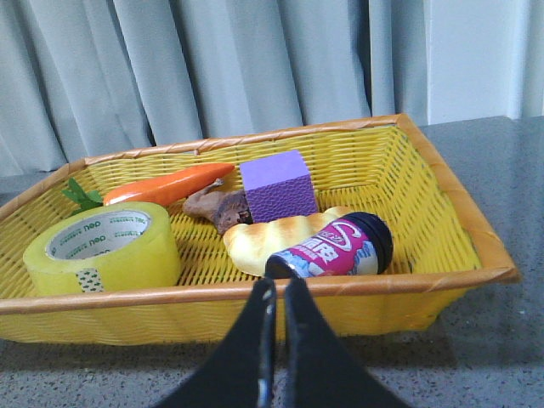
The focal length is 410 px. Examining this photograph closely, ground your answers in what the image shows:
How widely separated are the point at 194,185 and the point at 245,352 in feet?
1.26

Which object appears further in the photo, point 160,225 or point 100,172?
point 100,172

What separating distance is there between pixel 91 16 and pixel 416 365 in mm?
594

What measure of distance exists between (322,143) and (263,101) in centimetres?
21.2

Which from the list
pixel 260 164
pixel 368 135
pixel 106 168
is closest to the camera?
pixel 260 164

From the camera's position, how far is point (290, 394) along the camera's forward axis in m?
0.07

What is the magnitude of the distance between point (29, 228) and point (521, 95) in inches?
25.03

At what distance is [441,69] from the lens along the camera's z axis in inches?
23.94

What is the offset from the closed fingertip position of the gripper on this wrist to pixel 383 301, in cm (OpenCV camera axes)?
(5.5, 2.2, 9.6)

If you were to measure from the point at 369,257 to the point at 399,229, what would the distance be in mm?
93

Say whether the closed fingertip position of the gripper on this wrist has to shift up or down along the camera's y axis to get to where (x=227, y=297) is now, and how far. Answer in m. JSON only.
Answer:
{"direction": "down", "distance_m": 0.021}

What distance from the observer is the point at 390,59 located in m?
0.60

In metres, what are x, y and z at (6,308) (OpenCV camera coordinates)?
(-0.156, 0.066, 0.244)

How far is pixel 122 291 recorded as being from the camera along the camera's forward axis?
9.04 inches

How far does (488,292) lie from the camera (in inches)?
11.35

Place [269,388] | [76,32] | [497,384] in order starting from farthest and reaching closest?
1. [76,32]
2. [497,384]
3. [269,388]

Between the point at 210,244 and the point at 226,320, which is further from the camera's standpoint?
the point at 210,244

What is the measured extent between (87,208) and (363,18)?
44.6cm

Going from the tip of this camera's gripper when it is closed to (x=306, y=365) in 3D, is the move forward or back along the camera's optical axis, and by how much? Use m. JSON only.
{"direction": "back", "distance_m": 0.045}

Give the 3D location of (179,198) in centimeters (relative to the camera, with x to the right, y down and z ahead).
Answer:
(-10.4, 0.4, 45.5)

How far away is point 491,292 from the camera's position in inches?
11.33

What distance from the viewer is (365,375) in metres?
0.07

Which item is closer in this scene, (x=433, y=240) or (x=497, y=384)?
(x=497, y=384)

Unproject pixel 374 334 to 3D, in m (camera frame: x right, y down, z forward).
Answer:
(0.060, 0.084, 0.252)

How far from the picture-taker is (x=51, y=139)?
2.276 feet

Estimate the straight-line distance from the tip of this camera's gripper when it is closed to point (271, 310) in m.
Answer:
0.03

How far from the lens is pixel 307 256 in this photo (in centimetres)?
26.1
